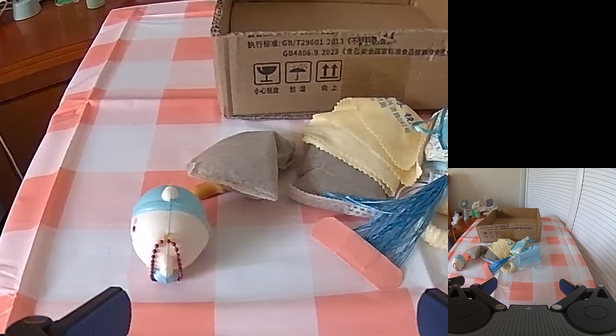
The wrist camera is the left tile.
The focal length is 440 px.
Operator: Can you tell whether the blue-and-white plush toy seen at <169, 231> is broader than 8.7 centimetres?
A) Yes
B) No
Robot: B) No
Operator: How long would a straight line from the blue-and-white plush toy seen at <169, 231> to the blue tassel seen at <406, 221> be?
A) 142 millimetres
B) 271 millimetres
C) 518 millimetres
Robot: A) 142 millimetres
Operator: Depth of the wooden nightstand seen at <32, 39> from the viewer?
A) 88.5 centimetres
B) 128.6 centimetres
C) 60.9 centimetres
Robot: C) 60.9 centimetres
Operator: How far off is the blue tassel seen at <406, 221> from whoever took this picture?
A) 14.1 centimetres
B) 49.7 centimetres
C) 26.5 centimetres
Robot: C) 26.5 centimetres
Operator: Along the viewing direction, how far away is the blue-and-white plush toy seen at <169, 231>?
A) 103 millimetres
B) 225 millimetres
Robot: B) 225 millimetres
